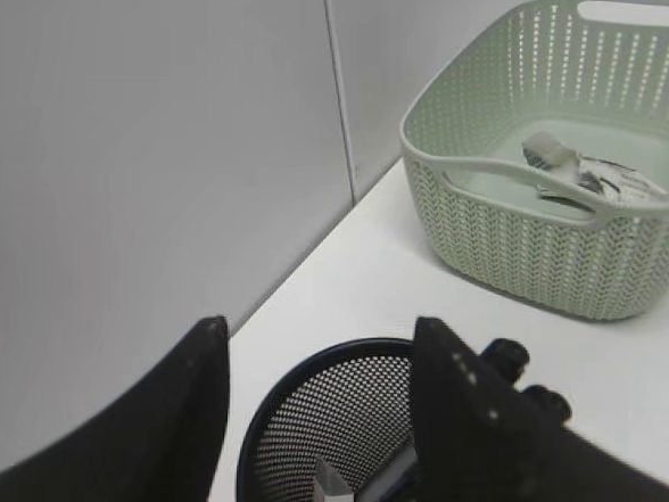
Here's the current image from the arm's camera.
Need to align with the green woven basket at (569, 75): what's my horizontal and vertical correction? A rough figure will do. 195 millimeters to the right, 17 millimeters up
Can you tell how far the green woven basket at (569, 75) is from the camera? A rough figure will do. 425 millimeters
